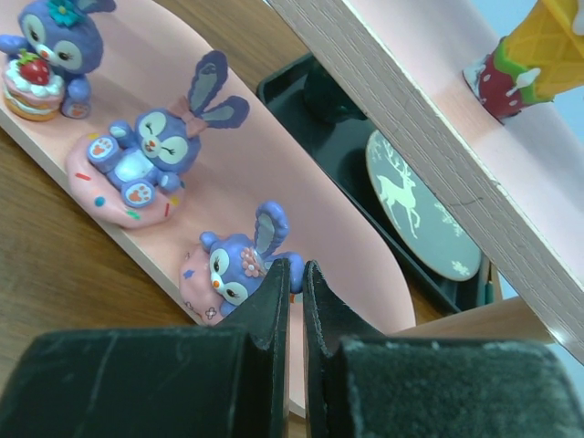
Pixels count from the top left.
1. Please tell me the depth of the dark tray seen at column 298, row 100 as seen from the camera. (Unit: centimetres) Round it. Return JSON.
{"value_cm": 39}
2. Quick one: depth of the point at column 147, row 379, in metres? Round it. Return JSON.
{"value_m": 0.03}
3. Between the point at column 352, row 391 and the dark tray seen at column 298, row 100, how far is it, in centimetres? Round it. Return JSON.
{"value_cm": 39}
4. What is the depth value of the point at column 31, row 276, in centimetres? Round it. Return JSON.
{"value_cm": 19}
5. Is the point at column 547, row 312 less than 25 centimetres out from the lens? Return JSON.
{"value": true}
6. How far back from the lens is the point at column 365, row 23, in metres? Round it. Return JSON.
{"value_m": 0.09}
